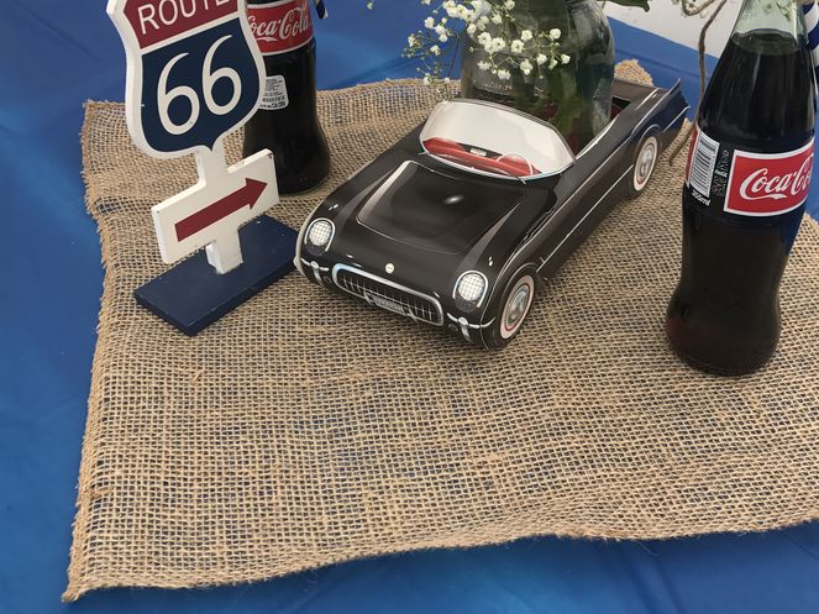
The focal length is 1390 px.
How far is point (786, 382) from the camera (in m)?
0.798
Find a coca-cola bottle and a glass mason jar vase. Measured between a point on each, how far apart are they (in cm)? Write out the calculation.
Coca-cola bottle: pixel (747, 173), depth ≈ 72.4 cm
Glass mason jar vase: pixel (558, 84), depth ≈ 84.3 cm
Difference in the image plane ≈ 10.7 cm
Depth difference = 84.3 - 72.4 = 11.9 cm
Total distance = √(difference in the image plane² + depth difference²) = √(10.7² + 11.9²) = 16.0 cm
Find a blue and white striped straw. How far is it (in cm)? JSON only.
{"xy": [814, 27], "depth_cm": 70.1}
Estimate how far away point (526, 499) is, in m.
0.728
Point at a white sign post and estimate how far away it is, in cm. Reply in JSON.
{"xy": [197, 119], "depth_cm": 80.1}
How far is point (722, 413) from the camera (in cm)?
77.8
